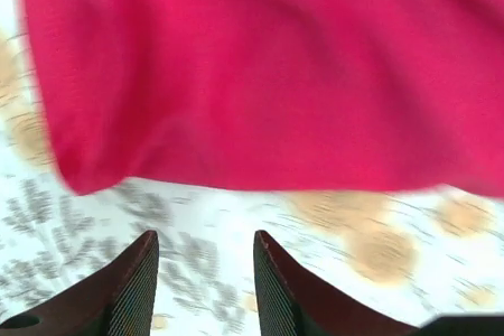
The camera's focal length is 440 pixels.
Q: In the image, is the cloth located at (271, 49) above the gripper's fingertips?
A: Yes.
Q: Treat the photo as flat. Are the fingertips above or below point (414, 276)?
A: Above.
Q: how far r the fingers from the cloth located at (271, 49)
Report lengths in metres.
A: 0.079 metres.
